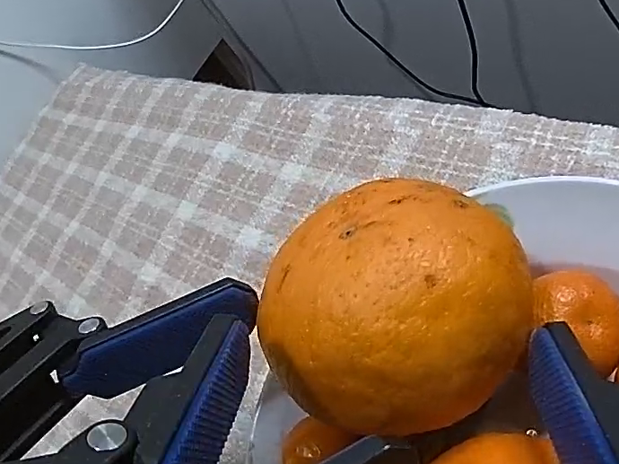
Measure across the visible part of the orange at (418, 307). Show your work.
True size: about 6.7 cm
Opposite edges: (259, 307), (531, 307)
Apparent size = 531 - 259 = 272 px
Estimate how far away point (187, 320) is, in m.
0.140
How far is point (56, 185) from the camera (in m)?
0.352
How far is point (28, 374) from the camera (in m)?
0.117
